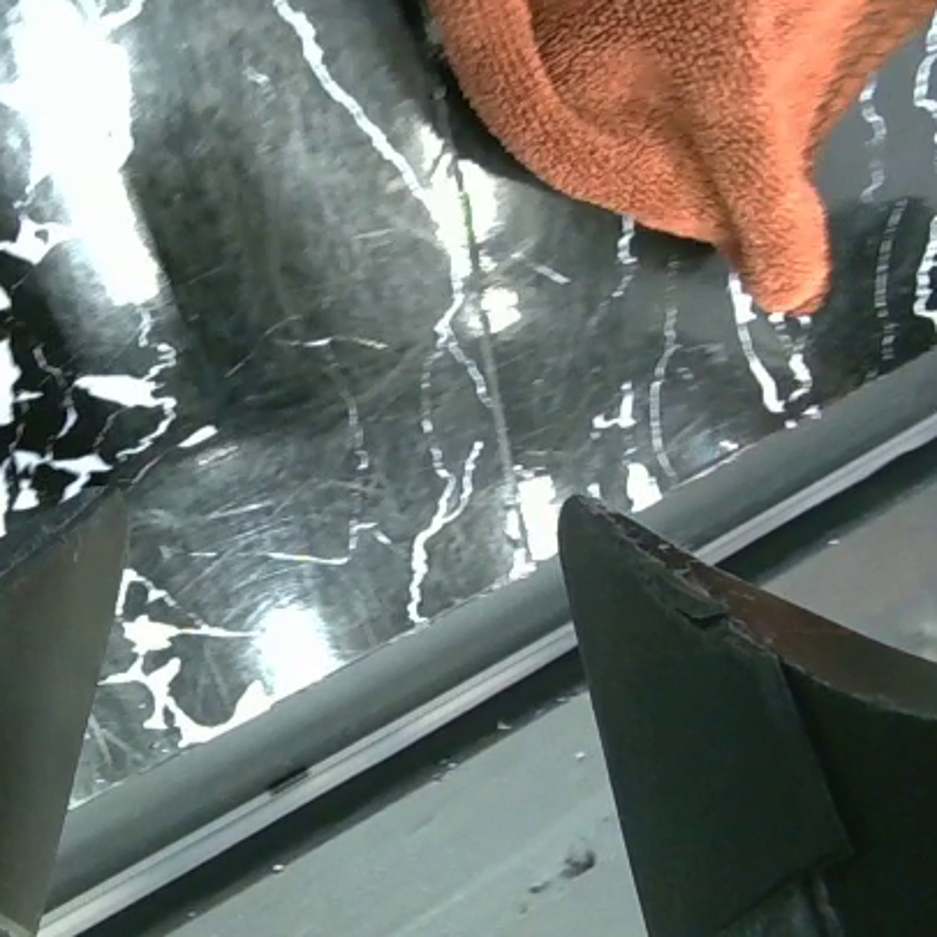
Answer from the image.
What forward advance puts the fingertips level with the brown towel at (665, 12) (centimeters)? The brown towel at (665, 12): 5 cm.
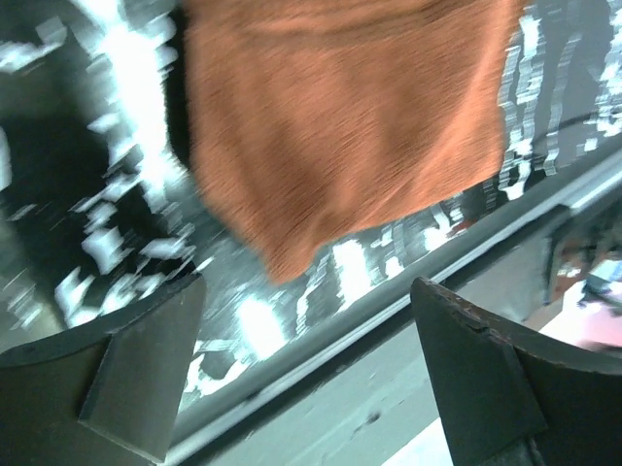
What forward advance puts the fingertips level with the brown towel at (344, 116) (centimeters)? The brown towel at (344, 116): 4 cm.
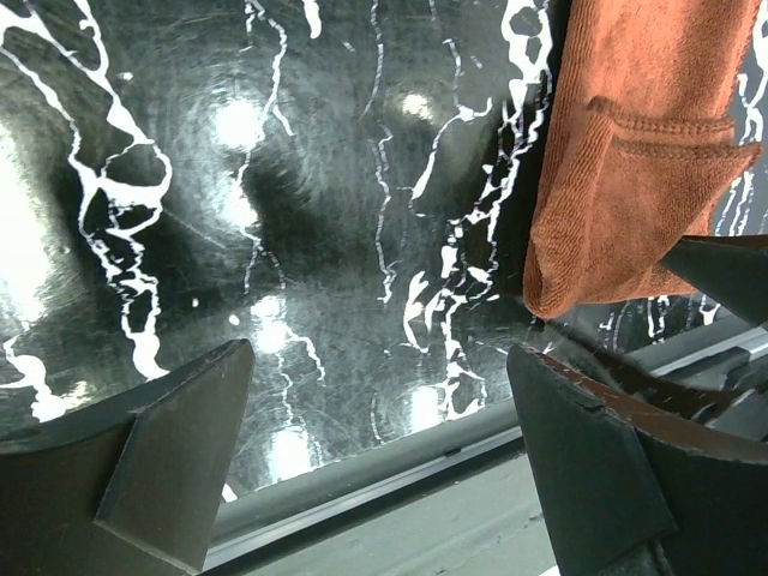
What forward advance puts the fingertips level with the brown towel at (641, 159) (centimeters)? The brown towel at (641, 159): 11 cm.
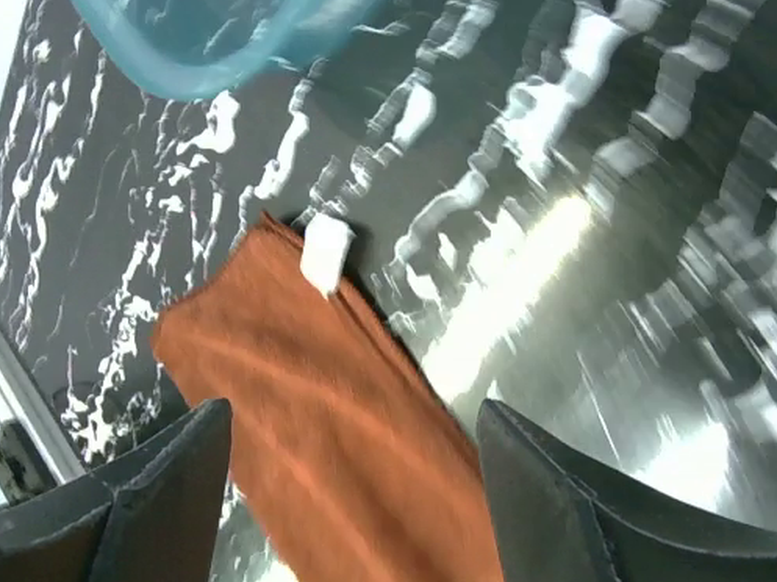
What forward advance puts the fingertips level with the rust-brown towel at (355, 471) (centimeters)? The rust-brown towel at (355, 471): 7 cm.
